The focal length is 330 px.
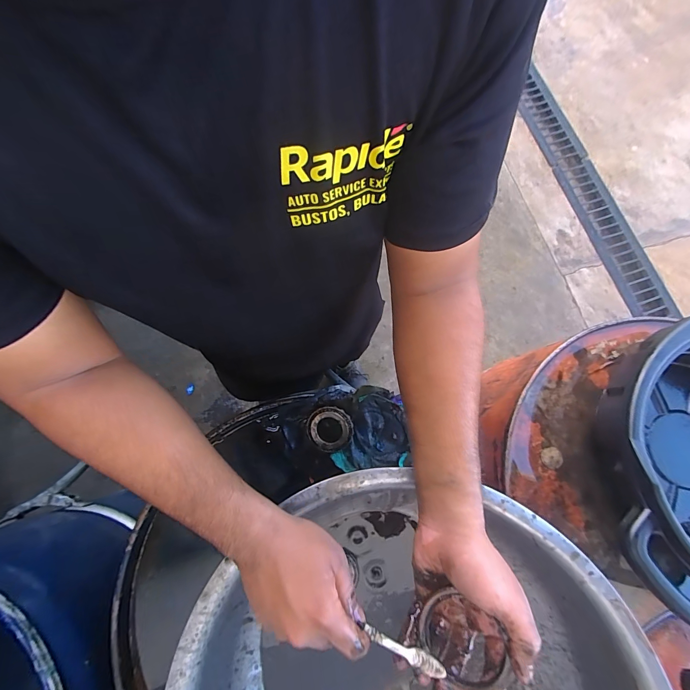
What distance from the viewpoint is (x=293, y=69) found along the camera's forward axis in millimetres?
161

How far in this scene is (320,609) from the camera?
27.1cm

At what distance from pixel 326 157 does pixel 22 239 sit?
175 millimetres

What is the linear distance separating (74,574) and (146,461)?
1.684 feet

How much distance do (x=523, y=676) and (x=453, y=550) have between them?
9.7 centimetres

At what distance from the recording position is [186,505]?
0.942 feet

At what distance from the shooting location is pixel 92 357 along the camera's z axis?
0.289m

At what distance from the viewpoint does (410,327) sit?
0.346 metres

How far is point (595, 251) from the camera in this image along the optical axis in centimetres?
162.5

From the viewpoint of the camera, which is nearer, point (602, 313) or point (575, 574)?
point (575, 574)

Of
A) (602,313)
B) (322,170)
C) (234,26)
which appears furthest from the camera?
(602,313)

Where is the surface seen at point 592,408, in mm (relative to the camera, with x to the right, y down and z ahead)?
(413, 106, 545)

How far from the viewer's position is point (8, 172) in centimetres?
15.8

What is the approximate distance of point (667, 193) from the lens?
1.719 metres

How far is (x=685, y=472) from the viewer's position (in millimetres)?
548

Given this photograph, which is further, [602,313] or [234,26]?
[602,313]

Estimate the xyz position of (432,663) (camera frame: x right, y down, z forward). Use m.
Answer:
(0.074, 0.272, 0.278)

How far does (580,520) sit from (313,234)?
1.970ft

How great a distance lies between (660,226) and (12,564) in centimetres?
263.1

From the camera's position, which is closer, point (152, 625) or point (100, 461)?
point (100, 461)

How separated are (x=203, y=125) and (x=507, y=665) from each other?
44.4 centimetres

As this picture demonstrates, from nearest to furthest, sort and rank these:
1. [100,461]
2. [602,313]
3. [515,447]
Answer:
[100,461] → [515,447] → [602,313]

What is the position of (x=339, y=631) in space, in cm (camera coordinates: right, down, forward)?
(-0.5, 23.7, 27.0)
